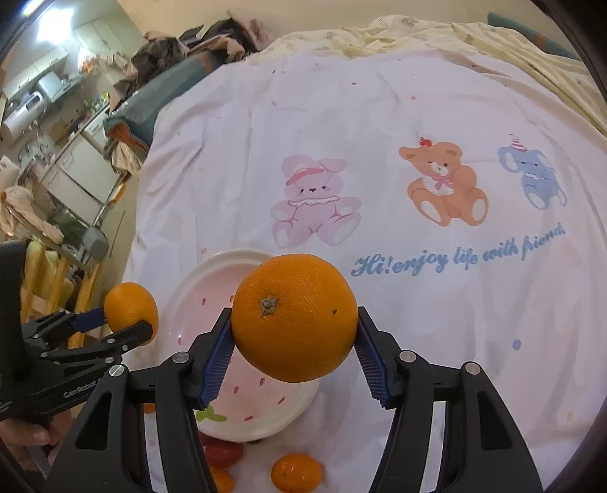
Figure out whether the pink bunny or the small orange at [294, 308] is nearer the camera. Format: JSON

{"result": "small orange"}

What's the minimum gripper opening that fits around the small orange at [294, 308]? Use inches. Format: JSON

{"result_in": 2.2}

